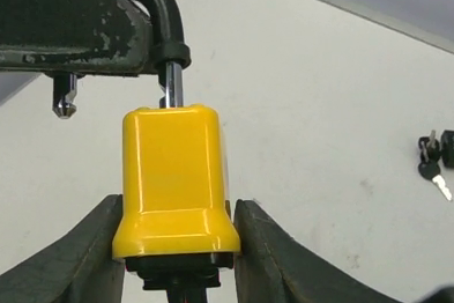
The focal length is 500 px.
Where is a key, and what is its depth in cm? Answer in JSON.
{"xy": [429, 170], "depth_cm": 57.8}
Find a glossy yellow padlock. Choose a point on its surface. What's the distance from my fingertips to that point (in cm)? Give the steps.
Where the fingertips would meet: at (179, 207), depth ≈ 14.9 cm
Glossy yellow padlock: at (177, 207), depth ≈ 11.2 cm
Ahead = object depth − fingertip depth = 11.2 − 14.9 = -3.7 cm
Right of the fingertips ≈ 0.0 cm
Down from the fingertips ≈ -0.5 cm
Distance = √(ahead² + right² + down²) = √((-3.7)² + 0.0² + (-0.5)²) = 3.7 cm
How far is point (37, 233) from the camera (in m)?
0.599
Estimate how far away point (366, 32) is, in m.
0.737
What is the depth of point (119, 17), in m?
0.118
